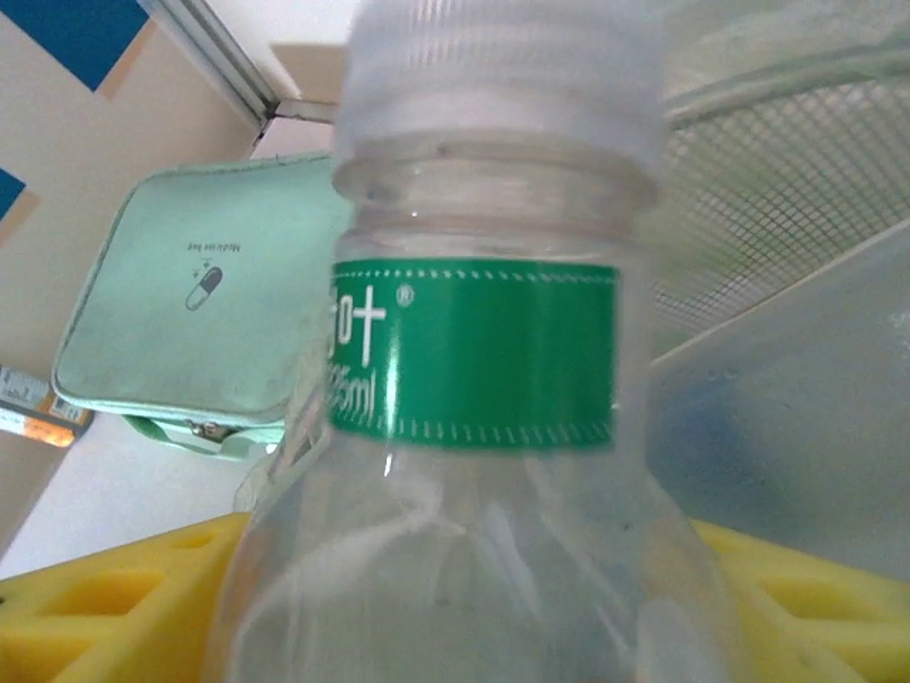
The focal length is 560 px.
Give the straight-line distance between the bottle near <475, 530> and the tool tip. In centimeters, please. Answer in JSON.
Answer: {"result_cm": 3.1}
